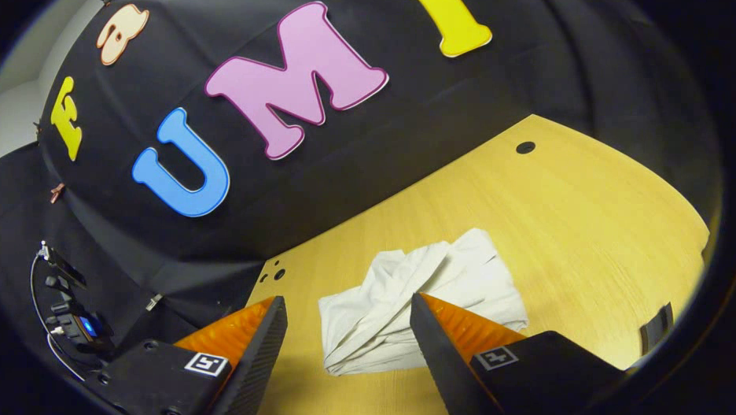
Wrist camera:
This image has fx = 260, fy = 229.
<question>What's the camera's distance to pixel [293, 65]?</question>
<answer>Depth: 0.45 metres.</answer>
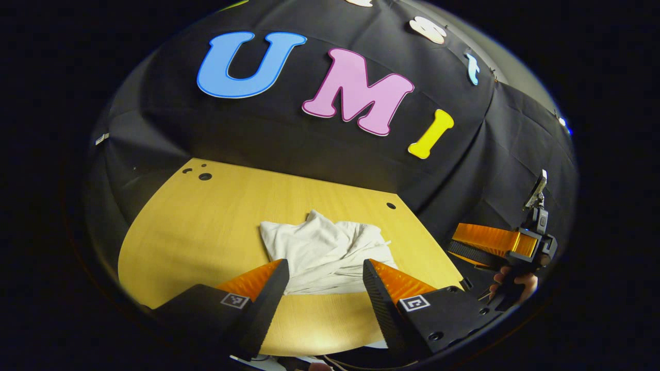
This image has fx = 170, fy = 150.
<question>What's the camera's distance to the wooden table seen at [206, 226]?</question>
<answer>Depth: 0.34 metres.</answer>
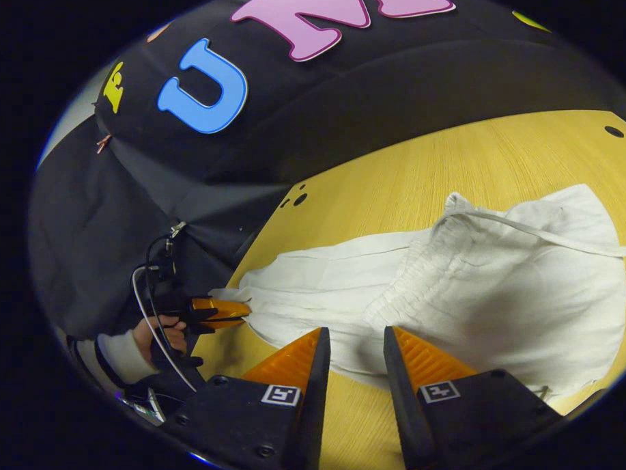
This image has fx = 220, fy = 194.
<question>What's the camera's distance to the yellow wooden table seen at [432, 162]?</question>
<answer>Depth: 0.32 metres.</answer>
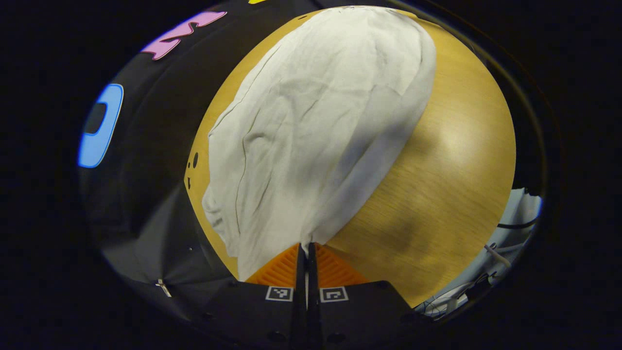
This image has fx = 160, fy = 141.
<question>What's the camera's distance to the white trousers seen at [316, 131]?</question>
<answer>Depth: 0.14 metres.</answer>
